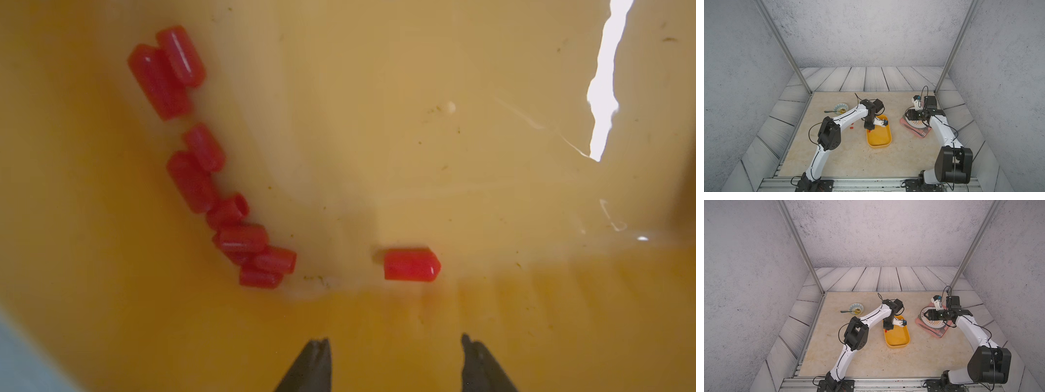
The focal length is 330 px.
in-plane offset from the gripper axis to the storage box at [412, 5] (centimeters; use signs: + is right and up): 0.9, 8.3
distance from camera to the storage box at [412, 5] (centimeters): 10.0
